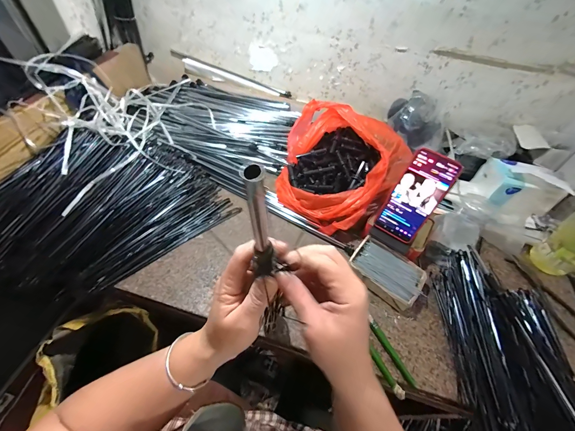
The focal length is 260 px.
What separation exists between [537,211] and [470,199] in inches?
6.47

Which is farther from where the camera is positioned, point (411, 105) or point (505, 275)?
point (411, 105)

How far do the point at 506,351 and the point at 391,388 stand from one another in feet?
0.661

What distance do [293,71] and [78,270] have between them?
0.694 meters

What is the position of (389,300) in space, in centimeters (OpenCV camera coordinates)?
(18.2, 15.1, 46.1)

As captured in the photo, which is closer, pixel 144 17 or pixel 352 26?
pixel 352 26

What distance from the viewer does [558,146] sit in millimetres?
640

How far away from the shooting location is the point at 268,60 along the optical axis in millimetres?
734

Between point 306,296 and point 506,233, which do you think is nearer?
point 306,296

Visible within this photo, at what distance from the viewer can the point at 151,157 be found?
549 mm

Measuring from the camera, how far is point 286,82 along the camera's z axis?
76.6 cm

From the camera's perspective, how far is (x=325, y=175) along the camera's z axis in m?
0.605

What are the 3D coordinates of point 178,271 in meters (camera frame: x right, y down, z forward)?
(-0.202, 0.104, 0.483)

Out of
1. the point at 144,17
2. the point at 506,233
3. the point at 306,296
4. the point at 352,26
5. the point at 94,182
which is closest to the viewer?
the point at 306,296

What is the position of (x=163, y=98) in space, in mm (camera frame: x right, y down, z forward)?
(-338, -318, 709)

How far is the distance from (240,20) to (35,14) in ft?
1.431

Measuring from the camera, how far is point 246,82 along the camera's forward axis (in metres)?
0.799

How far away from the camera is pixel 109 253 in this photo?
0.477m

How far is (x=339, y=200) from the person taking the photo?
0.518 meters

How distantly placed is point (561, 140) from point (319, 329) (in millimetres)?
860

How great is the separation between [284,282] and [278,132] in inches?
22.90

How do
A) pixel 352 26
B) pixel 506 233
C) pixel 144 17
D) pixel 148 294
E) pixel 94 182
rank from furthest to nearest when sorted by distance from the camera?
pixel 144 17 > pixel 352 26 > pixel 506 233 > pixel 94 182 > pixel 148 294

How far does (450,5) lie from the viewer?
1.796ft
